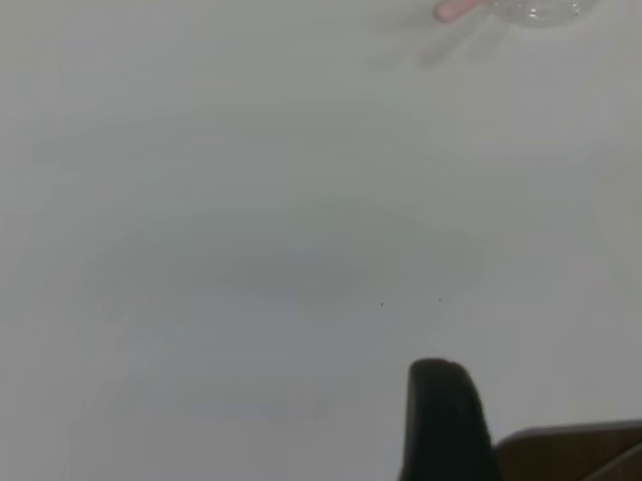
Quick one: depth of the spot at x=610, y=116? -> I'd say 0.54 m.
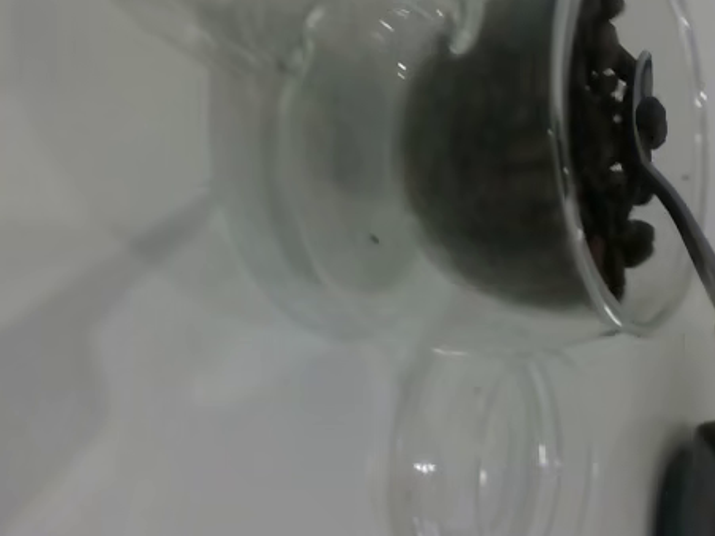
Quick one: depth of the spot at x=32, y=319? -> I'd say 0.18 m.
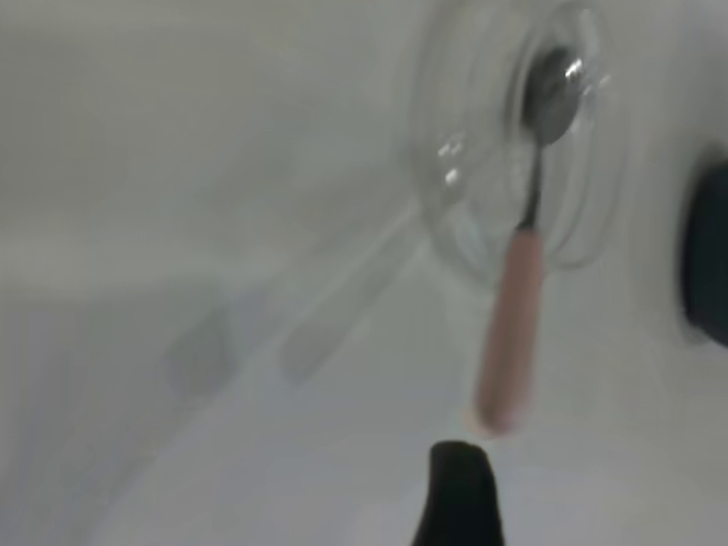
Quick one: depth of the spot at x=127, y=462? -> I'd say 0.17 m.
